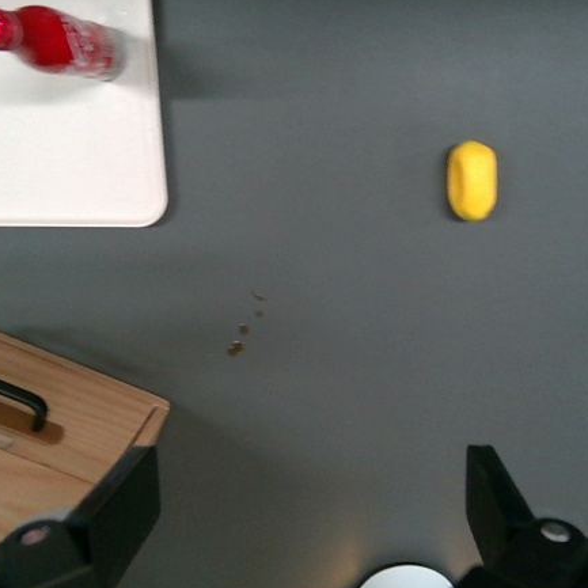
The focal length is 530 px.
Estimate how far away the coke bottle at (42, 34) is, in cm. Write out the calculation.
Actual span ≈ 4.6 cm
Endpoints: (32, 65), (51, 9)
Apparent span = sqrt((51 - 32)^2 + (65 - 9)^2) = 59 px
Depth = focal length * actual span / apparent span = 530 * 4.6 / 59 = 41.3 cm
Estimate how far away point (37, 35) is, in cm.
39.3
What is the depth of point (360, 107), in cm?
54.7
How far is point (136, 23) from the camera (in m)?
0.518
